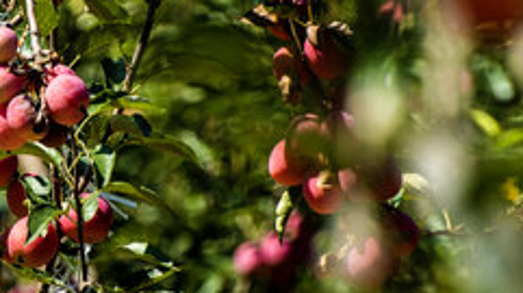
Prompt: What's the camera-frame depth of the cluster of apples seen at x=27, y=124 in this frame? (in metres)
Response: about 1.69 m

